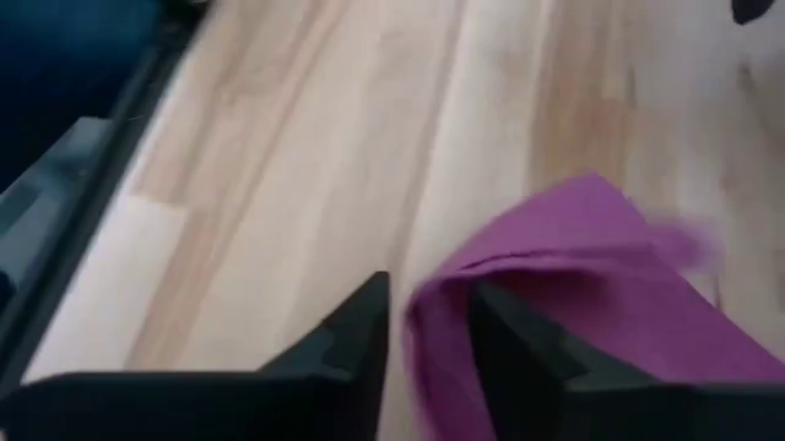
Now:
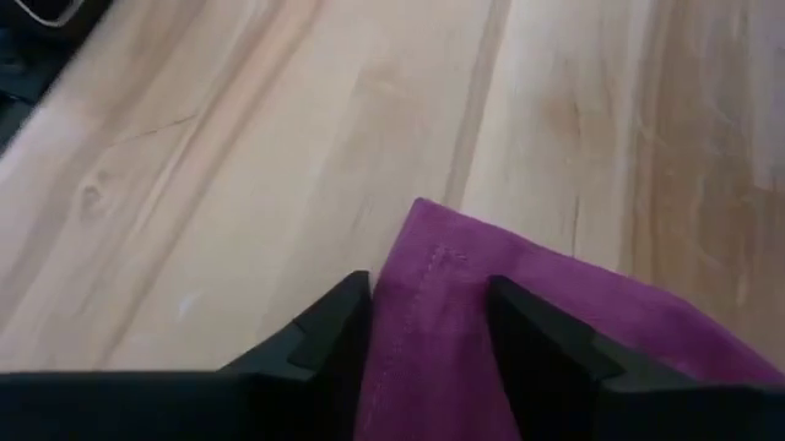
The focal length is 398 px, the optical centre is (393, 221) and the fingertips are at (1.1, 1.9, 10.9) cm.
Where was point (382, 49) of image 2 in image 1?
[393, 21]
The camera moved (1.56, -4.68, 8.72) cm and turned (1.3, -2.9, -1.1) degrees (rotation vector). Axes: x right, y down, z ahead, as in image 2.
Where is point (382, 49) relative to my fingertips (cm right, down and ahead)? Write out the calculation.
In image 1: (393, 21)
Lens distortion: small
Corrected for the turn = (393, 21) rotated by (-1.3, 2.9, 1.1) degrees = (417, 32)
Disparity in x = 417 - 382 = 35 px
Pixels from centre = 417 - 393 = 24 px
Depth = (focal length * move right - pixels from centre * move ahead) / disparity = (398 * 1.56 - 24 * 8.72) / 35 = (620.88 - 209.28) / 35 = 411.6 / 35 = 11.8 cm
Right of the camera = (x - centre x) * depth / focal length = (382 - 393) * 11.8 / 398 = -0.3 cm
Down from the camera = (y - centre y) * depth / focal length = (49 - 221) * 11.8 / 398 = -5.1 cm
Offset = (right, down, depth) - fingertips = (-0.3, -5.1, 11.8) - (1.1, 1.9, 10.9) = (-1.4, -7.0, 0.9) cm
If I closed now, would that point be between the fingertips? no
